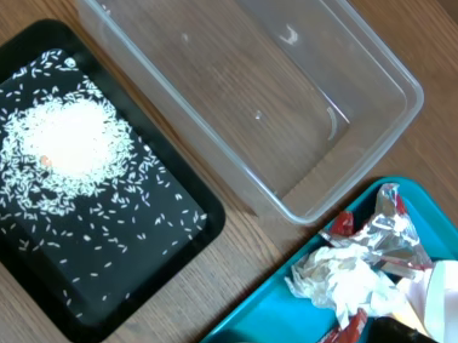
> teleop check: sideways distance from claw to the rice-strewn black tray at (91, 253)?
8.8 centimetres left
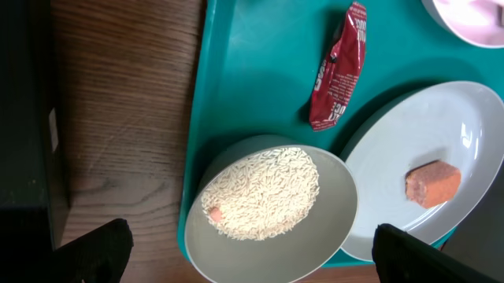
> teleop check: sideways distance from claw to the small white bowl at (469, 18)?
16.1 centimetres right
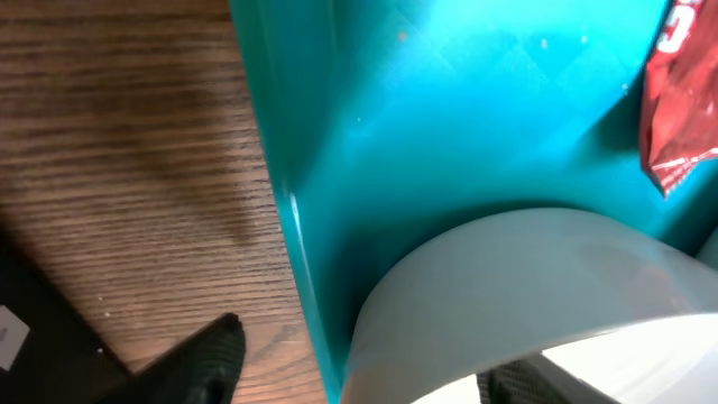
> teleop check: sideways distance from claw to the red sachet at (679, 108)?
6.8 centimetres right
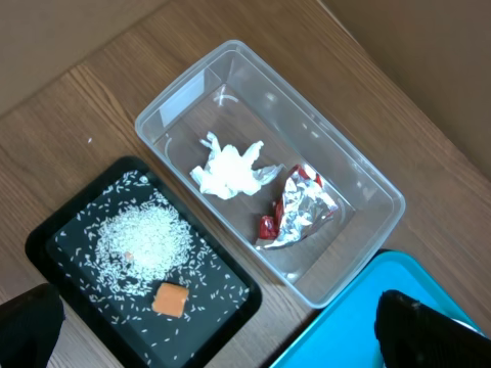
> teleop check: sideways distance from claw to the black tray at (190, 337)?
3.9 centimetres left
